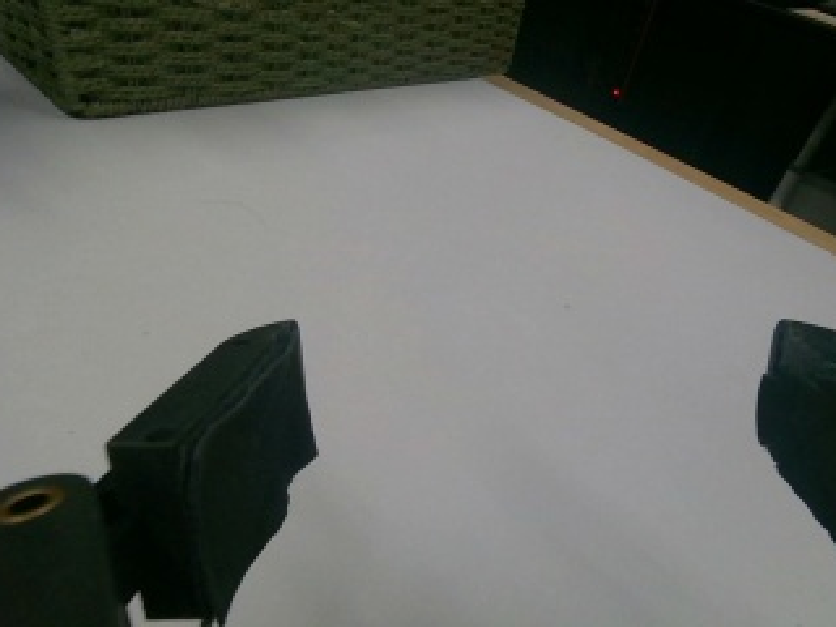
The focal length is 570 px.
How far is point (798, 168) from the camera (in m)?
1.53
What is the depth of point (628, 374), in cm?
24.1
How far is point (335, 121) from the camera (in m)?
0.38
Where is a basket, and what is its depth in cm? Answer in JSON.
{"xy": [124, 58], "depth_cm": 30.2}
